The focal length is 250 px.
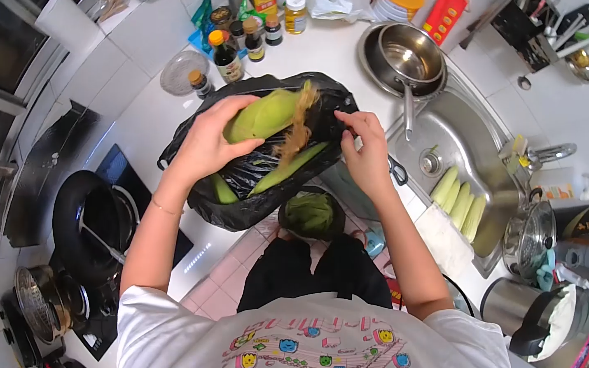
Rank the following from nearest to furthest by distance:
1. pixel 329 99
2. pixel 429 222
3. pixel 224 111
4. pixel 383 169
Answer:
1. pixel 224 111
2. pixel 383 169
3. pixel 329 99
4. pixel 429 222

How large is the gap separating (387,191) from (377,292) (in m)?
0.268

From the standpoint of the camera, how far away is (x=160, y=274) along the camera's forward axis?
0.311 m

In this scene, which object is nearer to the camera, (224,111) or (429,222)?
(224,111)

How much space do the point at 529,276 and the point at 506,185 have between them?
15.23 inches

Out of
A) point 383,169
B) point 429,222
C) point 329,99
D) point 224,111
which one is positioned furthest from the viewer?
point 429,222

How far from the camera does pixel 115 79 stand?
1.714ft

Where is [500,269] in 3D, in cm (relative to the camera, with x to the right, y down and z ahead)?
(66.2, 27.0, 57.4)

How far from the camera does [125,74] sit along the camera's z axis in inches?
21.18

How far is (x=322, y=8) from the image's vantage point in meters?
0.536

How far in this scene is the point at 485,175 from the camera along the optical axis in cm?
77.6

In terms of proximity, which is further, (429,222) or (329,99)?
(429,222)

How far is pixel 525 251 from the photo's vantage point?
58.8 cm

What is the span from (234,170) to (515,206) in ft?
3.580

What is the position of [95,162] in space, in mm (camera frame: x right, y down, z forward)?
(-676, -80, 656)

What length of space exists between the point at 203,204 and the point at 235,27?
44.6 centimetres

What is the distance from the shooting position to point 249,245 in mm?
1337

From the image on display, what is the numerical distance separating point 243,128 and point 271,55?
18.03 inches

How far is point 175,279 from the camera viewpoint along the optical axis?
4.377ft

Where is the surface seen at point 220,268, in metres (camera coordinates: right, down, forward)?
(-0.421, 0.473, 1.324)

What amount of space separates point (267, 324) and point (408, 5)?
79.0 cm

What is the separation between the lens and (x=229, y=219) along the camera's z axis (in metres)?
0.558

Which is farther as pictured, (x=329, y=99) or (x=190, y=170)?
(x=329, y=99)
